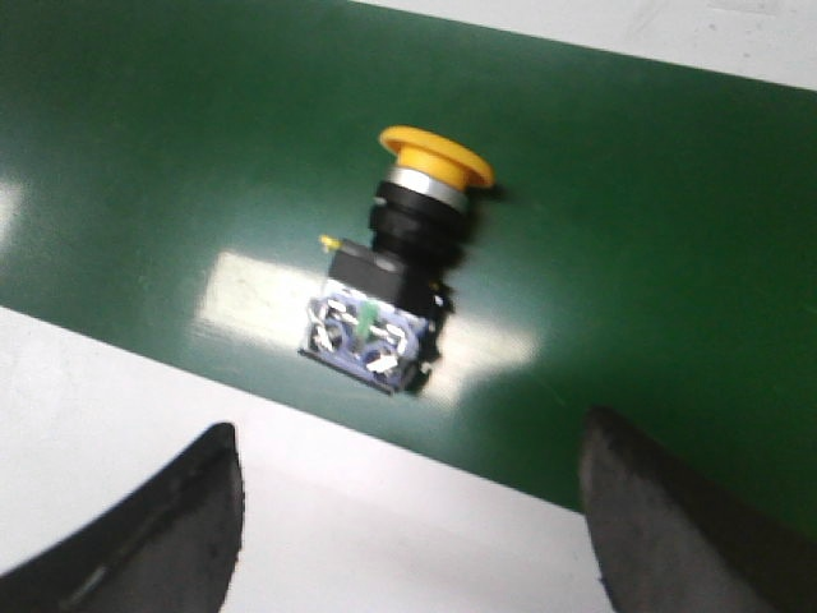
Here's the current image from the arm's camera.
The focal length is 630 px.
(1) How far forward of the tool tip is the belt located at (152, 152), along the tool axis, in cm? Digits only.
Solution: 15.1
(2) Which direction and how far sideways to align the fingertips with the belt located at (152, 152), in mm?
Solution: left: 102
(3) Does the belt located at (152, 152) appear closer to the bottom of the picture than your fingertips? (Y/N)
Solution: N
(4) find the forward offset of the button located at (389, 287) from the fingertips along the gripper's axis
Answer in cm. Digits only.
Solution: 8.7
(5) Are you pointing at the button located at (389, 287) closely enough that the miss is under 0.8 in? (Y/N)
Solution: Y
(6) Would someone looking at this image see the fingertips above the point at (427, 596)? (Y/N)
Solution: Y
